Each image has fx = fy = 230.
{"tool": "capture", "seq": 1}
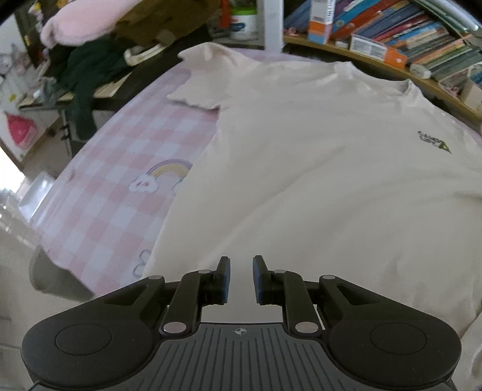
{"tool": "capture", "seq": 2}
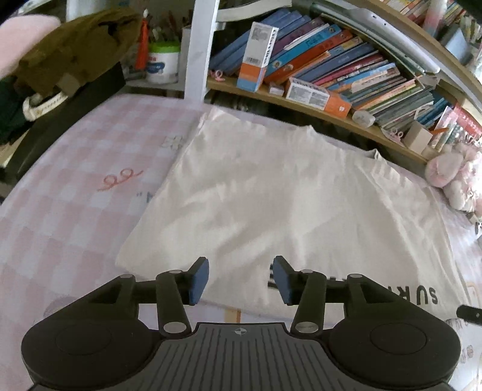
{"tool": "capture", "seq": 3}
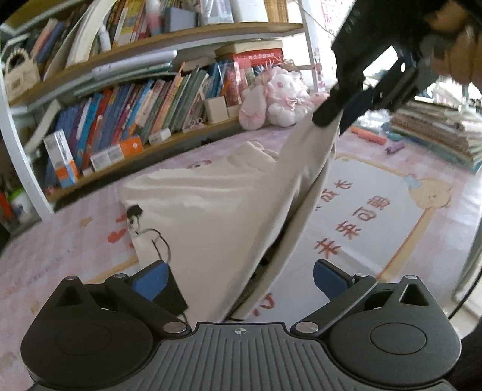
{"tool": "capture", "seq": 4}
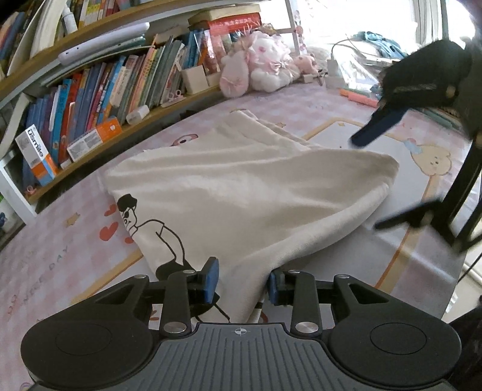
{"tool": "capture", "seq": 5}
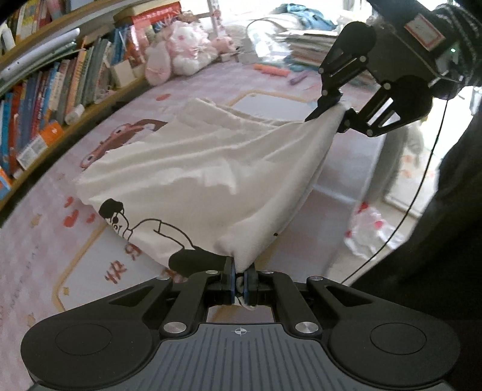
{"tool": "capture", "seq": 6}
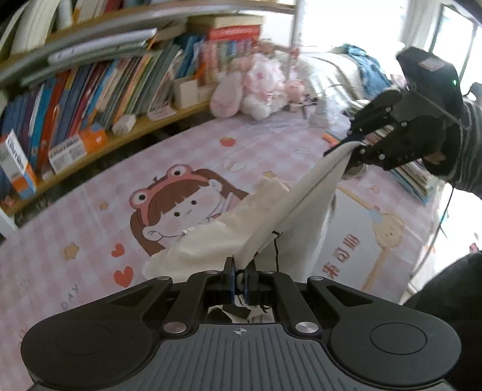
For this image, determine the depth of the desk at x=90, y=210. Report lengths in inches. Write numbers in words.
fourteen inches
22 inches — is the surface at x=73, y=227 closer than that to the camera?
yes
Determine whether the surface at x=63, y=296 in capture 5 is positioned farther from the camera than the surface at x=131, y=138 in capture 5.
no
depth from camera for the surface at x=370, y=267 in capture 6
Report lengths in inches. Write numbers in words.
twelve inches
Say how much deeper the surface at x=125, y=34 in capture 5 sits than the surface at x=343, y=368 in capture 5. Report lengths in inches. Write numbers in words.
sixteen inches
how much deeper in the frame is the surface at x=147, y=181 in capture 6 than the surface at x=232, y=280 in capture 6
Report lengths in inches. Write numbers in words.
twelve inches
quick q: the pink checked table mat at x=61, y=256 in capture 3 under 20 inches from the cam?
yes
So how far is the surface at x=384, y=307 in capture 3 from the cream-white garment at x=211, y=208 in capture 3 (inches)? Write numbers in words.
ten inches
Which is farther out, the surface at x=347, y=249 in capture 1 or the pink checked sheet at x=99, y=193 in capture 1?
the pink checked sheet at x=99, y=193 in capture 1
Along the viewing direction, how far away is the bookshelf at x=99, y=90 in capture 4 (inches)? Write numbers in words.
sixteen inches
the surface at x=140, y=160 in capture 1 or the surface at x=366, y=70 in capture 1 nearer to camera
the surface at x=140, y=160 in capture 1
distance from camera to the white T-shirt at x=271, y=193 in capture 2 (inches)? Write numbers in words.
eleven inches
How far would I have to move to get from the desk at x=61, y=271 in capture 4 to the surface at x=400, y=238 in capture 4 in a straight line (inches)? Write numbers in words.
sixteen inches
